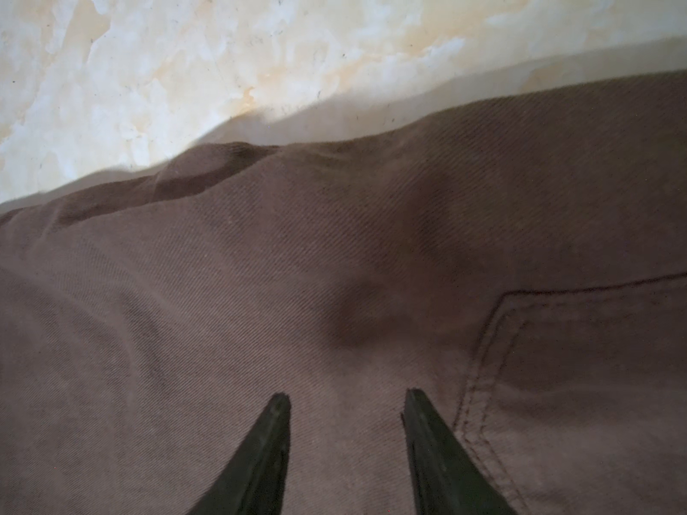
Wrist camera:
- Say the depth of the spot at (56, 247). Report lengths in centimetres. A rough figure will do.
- roughly 15 cm
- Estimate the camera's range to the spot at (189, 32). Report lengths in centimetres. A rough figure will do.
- roughly 15 cm
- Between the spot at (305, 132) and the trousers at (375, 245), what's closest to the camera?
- the trousers at (375, 245)
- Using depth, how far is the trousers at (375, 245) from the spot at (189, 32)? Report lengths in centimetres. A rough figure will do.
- roughly 15 cm
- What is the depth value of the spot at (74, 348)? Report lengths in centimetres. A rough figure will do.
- roughly 17 cm
